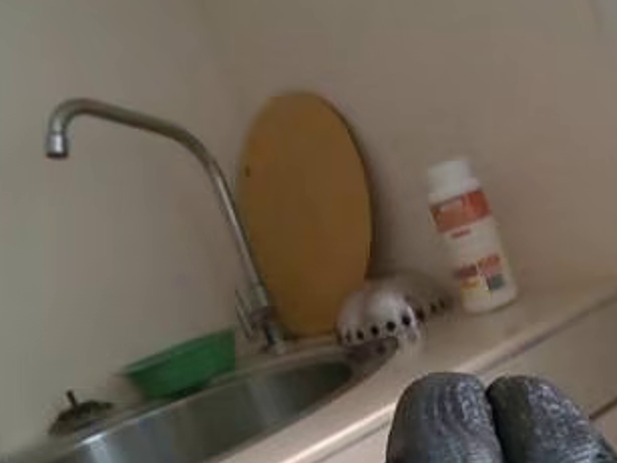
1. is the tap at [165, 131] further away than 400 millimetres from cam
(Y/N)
Y
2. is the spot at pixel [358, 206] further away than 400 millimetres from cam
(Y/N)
Y
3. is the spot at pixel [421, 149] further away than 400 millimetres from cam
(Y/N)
Y
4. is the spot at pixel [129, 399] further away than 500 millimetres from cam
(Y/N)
Y
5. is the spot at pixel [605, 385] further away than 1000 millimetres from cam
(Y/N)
N
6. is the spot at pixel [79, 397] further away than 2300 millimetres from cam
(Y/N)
N
